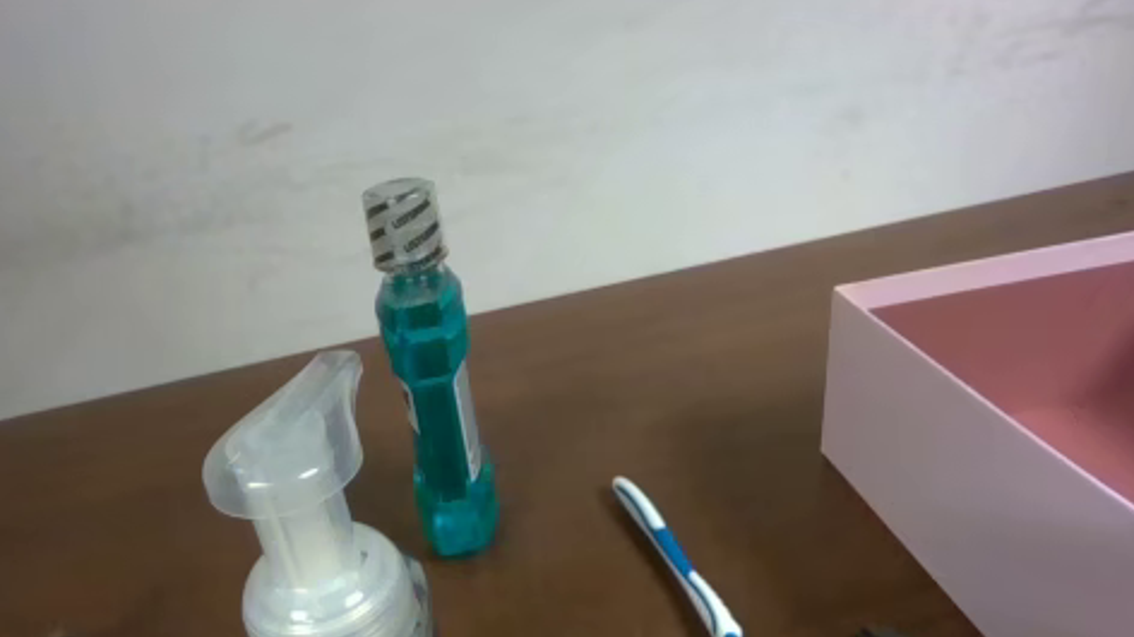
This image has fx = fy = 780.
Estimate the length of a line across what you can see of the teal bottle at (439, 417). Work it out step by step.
True size ≈ 17.5 cm
Opposite edges: (398, 182), (464, 554)
Size in pixels = √((464 - 398)² + (554 - 182)²) = 378 px
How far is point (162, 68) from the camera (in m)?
0.522
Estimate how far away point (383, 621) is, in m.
0.178
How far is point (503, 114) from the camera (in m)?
0.573
